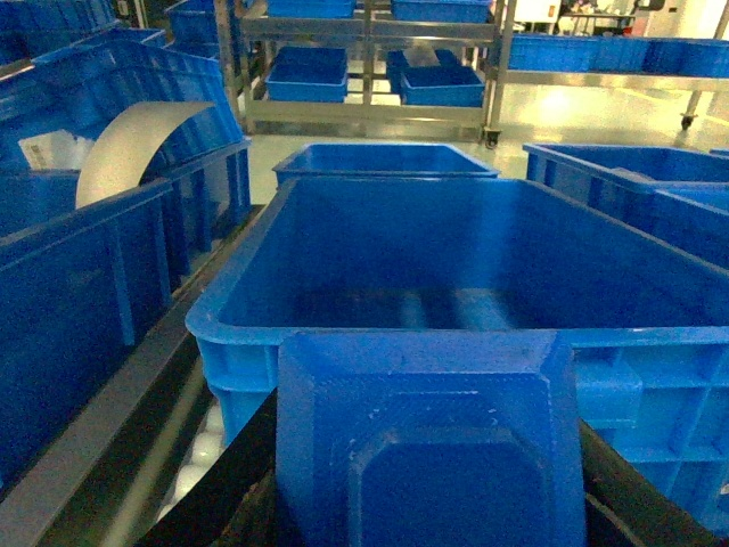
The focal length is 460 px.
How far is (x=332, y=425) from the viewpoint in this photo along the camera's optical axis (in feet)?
0.20

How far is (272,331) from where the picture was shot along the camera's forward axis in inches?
8.07

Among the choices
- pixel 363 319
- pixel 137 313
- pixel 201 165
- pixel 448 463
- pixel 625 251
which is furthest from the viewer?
pixel 201 165

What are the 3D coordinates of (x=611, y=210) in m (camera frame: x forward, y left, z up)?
(0.678, -0.348, 0.111)

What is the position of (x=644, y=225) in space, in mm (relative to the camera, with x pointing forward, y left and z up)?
(599, -351, 79)

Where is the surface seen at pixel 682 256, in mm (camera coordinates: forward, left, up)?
(324, -217, 20)

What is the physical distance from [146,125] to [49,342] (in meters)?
0.30

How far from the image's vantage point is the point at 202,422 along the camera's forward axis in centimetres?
42.4

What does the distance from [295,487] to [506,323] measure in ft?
1.75

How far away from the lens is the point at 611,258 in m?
0.41

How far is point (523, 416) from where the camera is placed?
63 millimetres

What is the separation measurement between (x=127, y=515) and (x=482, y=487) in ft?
1.23

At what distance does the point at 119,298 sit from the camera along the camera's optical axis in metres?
0.46

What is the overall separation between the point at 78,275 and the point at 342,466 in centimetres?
41.8

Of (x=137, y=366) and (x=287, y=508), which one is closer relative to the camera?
(x=287, y=508)

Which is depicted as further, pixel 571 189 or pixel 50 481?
pixel 571 189

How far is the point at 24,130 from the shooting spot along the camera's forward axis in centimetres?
59.7

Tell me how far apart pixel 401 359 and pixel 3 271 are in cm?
34.8

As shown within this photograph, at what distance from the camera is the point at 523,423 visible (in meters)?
0.06

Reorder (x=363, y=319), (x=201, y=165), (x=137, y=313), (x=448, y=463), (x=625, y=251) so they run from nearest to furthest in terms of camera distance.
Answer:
(x=448, y=463) < (x=625, y=251) < (x=137, y=313) < (x=363, y=319) < (x=201, y=165)

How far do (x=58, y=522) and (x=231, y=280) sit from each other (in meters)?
0.19

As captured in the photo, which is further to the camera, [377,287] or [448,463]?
[377,287]

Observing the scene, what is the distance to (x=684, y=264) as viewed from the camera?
32.2 cm
